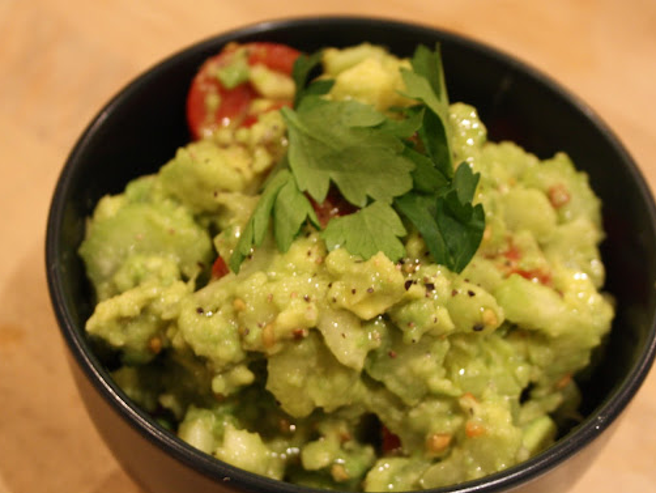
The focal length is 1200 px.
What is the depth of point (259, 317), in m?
0.219
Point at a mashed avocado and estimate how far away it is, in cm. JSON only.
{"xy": [350, 315], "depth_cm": 21.8}
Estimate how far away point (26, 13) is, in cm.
36.7
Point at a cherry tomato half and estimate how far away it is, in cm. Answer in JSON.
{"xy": [237, 94], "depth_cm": 27.3}
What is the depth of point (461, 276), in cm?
23.0
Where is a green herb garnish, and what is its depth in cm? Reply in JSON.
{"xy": [370, 171], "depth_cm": 23.3}
